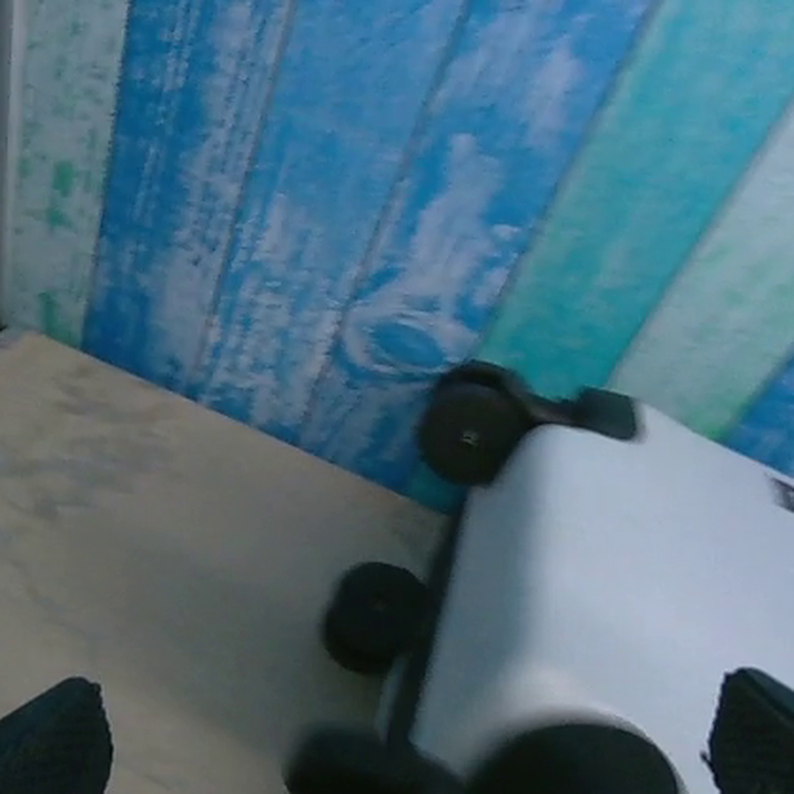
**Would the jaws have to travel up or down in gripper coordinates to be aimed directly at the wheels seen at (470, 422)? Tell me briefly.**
The gripper should go down.

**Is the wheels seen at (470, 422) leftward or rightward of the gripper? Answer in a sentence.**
Horizontally, the wheels seen at (470, 422) are offset from the gripper to the right.

